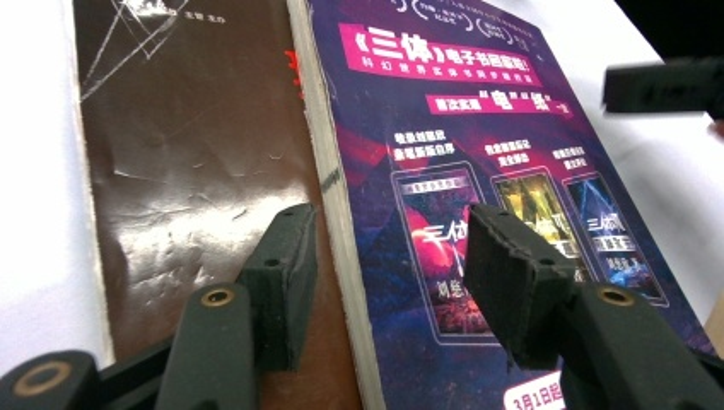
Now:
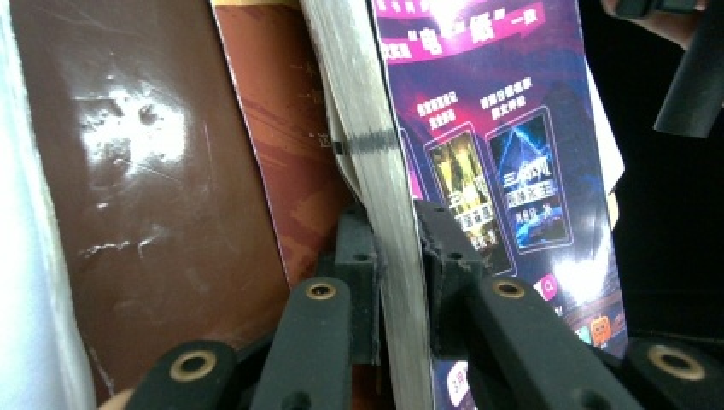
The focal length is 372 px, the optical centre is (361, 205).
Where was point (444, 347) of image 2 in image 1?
on the gripper
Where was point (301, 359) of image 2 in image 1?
on the gripper
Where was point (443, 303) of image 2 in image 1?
on the gripper
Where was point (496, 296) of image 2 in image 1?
on the gripper
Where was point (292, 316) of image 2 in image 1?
on the gripper
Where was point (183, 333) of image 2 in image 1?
out of view
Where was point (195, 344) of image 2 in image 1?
on the gripper
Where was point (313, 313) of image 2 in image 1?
on the gripper
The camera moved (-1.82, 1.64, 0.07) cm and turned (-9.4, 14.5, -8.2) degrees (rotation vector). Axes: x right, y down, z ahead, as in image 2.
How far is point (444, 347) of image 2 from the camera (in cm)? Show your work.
Same point in image 1: it moves with the camera, so can't triangulate
Depth by eye ≈ 8.2 cm
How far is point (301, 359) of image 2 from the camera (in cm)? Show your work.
Same point in image 1: it moves with the camera, so can't triangulate
Depth by eye ≈ 5.3 cm
